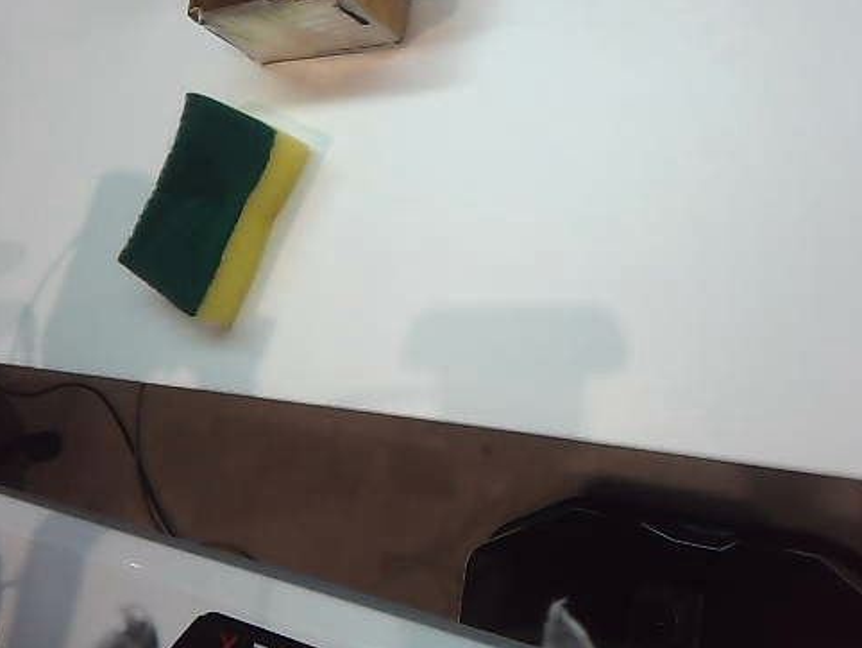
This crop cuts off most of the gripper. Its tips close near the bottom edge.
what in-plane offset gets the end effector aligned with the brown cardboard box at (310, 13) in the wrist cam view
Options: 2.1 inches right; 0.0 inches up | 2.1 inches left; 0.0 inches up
2.1 inches left; 0.0 inches up

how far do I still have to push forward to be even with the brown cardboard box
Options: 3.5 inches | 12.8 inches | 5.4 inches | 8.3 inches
12.8 inches

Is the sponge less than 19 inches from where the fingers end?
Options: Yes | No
Yes

